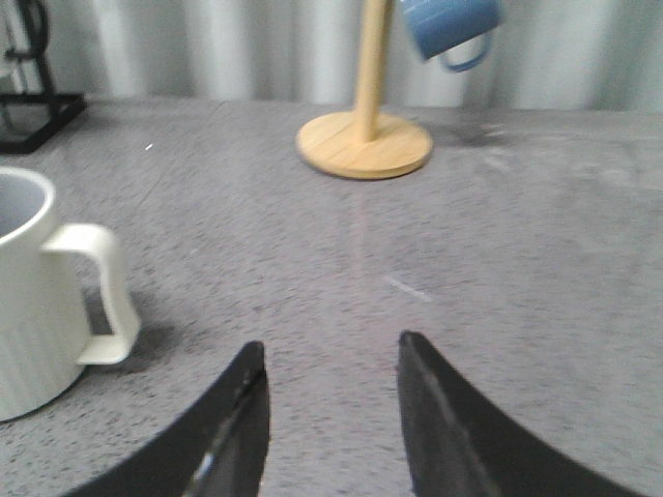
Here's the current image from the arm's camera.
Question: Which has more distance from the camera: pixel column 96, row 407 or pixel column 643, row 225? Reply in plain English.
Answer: Pixel column 643, row 225 is the farther one.

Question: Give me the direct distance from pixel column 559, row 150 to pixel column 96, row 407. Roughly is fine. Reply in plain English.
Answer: About 45 cm apart.

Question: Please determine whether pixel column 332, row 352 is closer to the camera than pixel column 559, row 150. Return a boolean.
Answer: true

